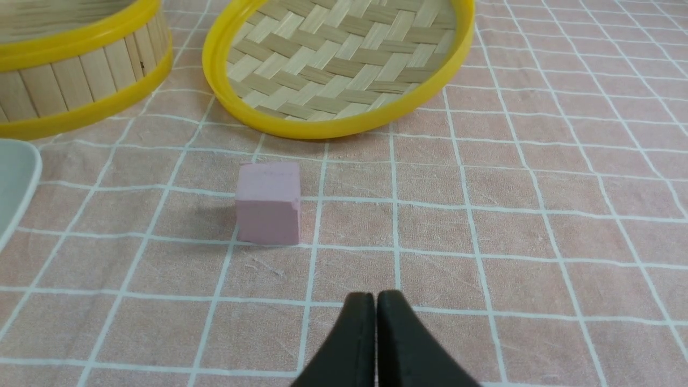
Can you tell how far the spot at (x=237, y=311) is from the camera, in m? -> 0.253 metres
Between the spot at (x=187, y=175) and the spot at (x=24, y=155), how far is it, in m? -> 0.094 metres
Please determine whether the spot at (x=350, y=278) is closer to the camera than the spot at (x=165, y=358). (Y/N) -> N
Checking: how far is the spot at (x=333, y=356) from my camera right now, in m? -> 0.085 metres
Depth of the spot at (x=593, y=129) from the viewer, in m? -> 0.391 metres
